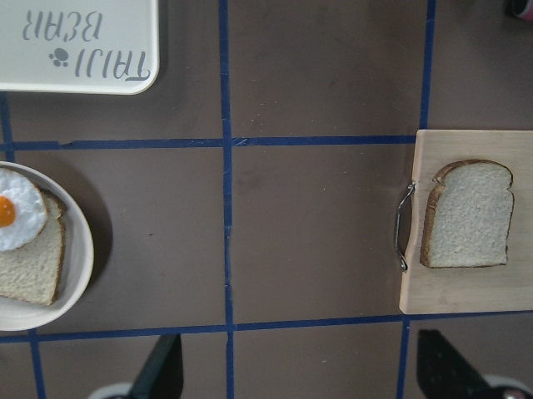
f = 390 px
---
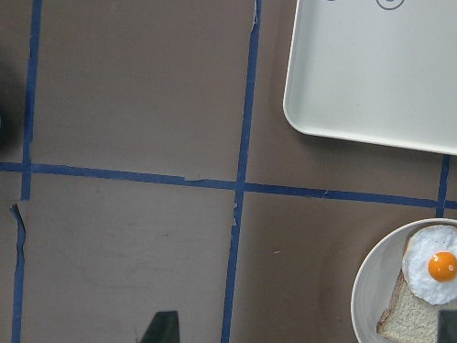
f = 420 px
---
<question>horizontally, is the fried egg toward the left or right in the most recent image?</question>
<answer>Right.</answer>
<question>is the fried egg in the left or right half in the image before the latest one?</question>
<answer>Left.</answer>
